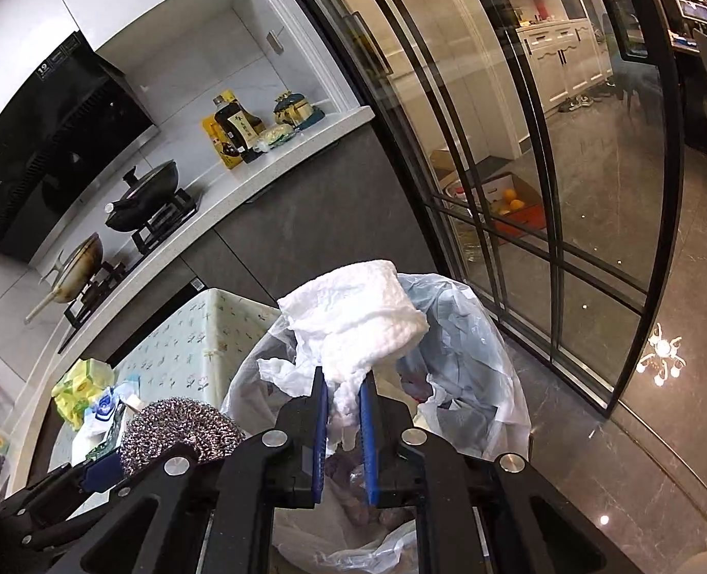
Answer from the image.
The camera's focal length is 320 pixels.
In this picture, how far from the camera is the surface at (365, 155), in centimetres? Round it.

About 83 centimetres

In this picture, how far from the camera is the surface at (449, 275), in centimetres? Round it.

About 114 centimetres

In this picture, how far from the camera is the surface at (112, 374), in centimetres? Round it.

About 46 centimetres

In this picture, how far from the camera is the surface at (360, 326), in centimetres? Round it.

About 12 centimetres

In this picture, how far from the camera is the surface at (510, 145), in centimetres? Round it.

About 51 centimetres

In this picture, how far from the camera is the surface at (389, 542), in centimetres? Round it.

About 13 centimetres

